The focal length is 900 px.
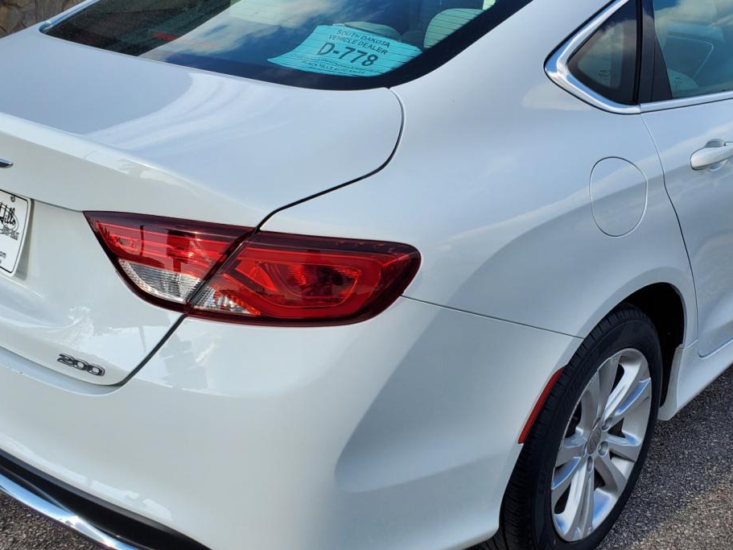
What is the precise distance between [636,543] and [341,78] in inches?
60.8

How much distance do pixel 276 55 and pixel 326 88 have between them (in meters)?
0.27

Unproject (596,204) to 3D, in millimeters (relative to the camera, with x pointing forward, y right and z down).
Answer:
(2036, 524, -161)

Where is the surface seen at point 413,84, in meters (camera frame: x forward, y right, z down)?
(1.90, 0.10, -0.40)

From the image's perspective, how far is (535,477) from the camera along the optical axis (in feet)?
6.67

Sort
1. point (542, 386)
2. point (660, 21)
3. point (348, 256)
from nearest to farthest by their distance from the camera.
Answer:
point (348, 256)
point (542, 386)
point (660, 21)

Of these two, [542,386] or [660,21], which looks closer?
[542,386]

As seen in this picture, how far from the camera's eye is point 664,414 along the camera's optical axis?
8.68 feet

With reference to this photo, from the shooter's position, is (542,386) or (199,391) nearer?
(199,391)

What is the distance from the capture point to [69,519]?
6.00ft

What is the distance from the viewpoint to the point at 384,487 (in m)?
1.73

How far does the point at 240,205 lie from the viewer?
1.60 metres

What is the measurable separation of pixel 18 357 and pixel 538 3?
144 cm

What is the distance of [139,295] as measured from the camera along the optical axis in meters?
1.66

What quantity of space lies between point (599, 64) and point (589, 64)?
4 centimetres

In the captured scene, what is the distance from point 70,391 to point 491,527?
0.94 metres

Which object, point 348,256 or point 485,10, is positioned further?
point 485,10

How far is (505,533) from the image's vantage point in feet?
6.94

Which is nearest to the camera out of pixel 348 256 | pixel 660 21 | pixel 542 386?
pixel 348 256

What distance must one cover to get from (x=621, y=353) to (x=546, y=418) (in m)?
0.40

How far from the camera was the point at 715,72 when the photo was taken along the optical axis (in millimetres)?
2734

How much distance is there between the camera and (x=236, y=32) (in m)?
2.27

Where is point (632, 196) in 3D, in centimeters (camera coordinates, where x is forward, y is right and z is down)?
(215, 64, -19)
